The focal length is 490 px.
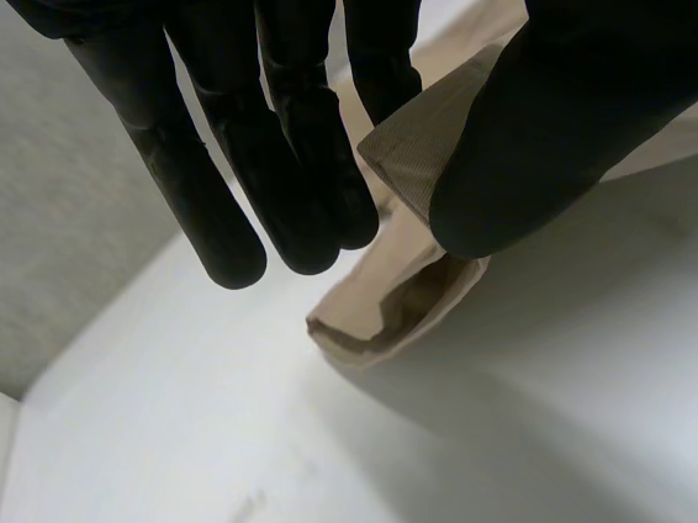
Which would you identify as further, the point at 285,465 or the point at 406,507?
the point at 285,465

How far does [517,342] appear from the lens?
0.241m

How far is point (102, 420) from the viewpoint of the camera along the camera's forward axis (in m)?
0.500

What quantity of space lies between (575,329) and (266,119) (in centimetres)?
17.6

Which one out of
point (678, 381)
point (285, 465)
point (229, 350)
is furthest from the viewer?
point (229, 350)

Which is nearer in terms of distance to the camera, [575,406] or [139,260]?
[575,406]

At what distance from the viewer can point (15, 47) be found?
63.4 cm

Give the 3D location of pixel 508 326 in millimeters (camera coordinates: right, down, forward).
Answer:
(84, 34, 252)

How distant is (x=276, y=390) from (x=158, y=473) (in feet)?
0.402

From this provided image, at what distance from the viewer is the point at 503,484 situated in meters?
0.199

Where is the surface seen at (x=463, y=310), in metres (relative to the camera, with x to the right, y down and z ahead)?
(0.067, 0.028, 0.280)

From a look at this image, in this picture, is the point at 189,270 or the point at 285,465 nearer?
the point at 285,465

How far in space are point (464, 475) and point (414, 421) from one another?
0.043m

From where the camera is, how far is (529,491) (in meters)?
0.190

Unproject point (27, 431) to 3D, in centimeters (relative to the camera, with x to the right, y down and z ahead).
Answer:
(-40.8, 21.6, 61.6)

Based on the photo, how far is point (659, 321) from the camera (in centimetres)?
20.5

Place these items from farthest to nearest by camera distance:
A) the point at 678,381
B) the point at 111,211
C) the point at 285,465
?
the point at 111,211 → the point at 285,465 → the point at 678,381

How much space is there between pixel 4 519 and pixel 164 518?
29.2 cm

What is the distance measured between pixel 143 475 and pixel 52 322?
455mm

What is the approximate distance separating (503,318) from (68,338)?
712 millimetres

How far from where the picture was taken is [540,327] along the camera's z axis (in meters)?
0.239

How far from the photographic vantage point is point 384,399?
0.897 ft

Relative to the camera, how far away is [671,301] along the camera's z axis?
0.207 meters
